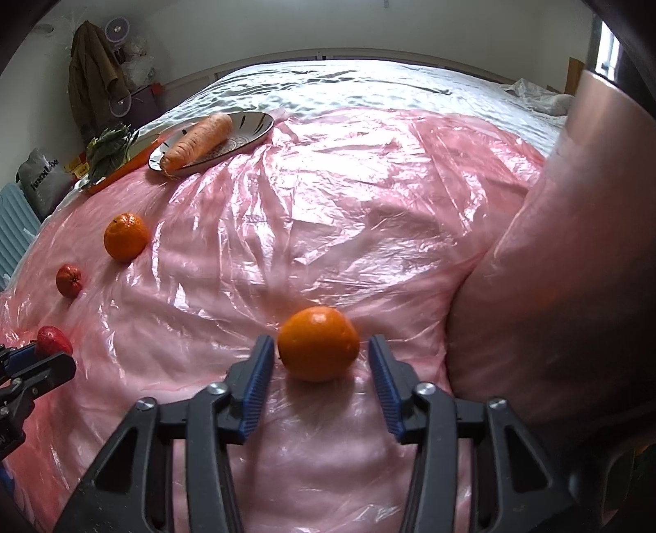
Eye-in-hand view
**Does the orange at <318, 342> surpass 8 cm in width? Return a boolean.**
false

